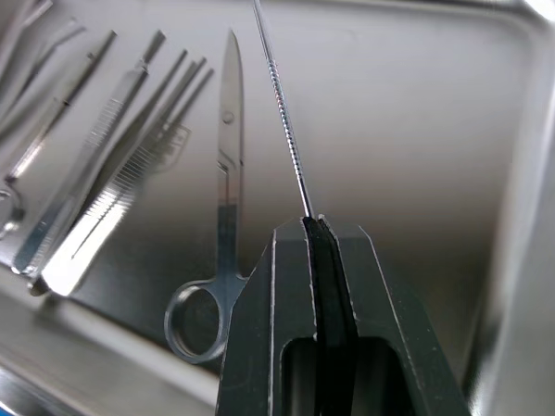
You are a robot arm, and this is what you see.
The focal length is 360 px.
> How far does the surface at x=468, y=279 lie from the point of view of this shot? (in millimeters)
104 mm
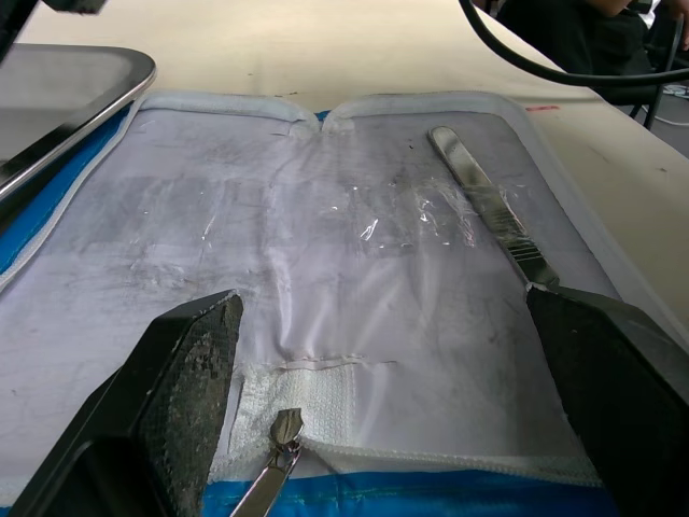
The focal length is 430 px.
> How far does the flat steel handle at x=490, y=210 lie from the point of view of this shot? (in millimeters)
125 mm
